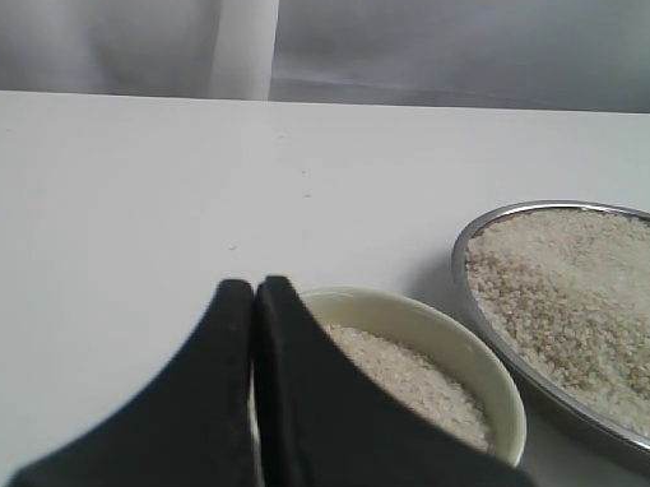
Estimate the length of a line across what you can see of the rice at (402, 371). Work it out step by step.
Physical size ≈ 9.1 cm
Opposite edges: (338, 325), (489, 434)
Size in the image = √((489 − 338)² + (434 − 325)²) = 186 px
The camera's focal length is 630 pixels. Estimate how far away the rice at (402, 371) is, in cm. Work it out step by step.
Distance = focal length × physical size ÷ size in the image = 630 × 9.1 ÷ 186 = 30.8 cm
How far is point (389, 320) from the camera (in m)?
0.342
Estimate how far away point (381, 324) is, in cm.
34.3
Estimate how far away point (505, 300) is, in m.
0.371
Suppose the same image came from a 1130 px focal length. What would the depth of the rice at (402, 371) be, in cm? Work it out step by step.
Distance = focal length × physical size ÷ size in the image = 1130 × 9.1 ÷ 186 = 55.3 cm
